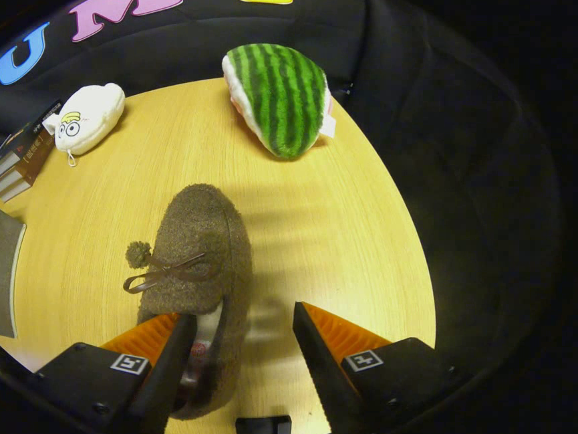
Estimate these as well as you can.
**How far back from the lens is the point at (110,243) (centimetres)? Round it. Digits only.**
21

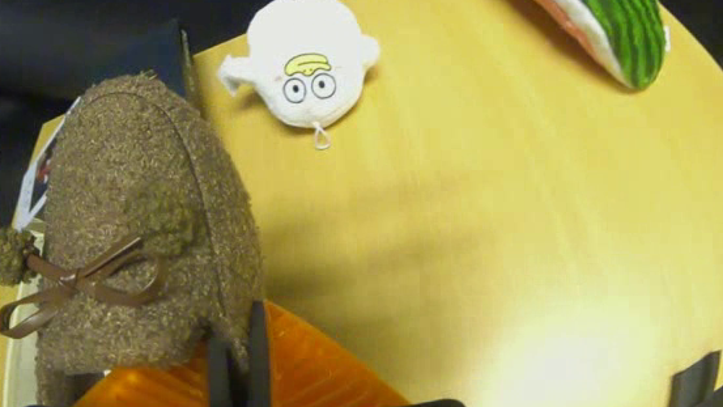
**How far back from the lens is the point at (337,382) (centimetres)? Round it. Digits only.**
10

